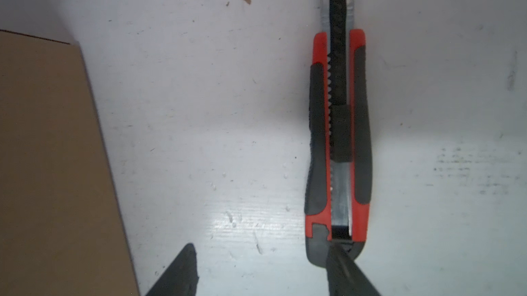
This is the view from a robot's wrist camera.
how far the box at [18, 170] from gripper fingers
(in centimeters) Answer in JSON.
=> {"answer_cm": 13.3}
